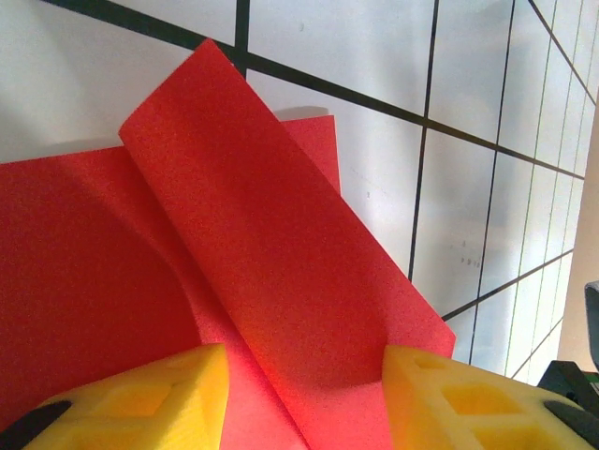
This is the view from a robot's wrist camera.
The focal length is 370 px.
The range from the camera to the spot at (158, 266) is 8 cm.
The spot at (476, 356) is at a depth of 26 cm.
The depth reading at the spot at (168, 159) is 8 cm.
